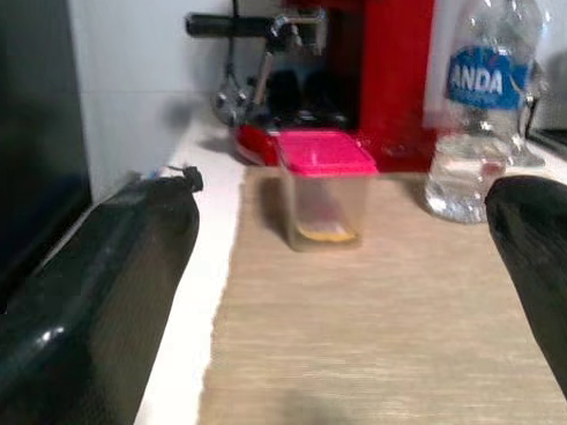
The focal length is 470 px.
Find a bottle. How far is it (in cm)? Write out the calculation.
Position in the image: (499, 29)
Edges: (447, 76), (523, 94)
Size in the image = sqrt((523 - 447)^2 + (94 - 76)^2) = 78 px
Actual size ≈ 5.4 cm
Distance = focal length * actual size / size in the image = 470 * 5.4 / 78 = 32.5 cm
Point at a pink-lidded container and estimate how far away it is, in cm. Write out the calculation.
Position in the image: (329, 170)
Edges: (285, 192), (367, 184)
Size in the image = sqrt((367 - 285)^2 + (192 - 184)^2) = 82 px
Actual size ≈ 5.6 cm
Distance = focal length * actual size / size in the image = 470 * 5.6 / 82 = 32.1 cm
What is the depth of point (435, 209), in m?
0.373
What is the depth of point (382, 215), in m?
0.387
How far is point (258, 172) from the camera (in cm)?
46.5
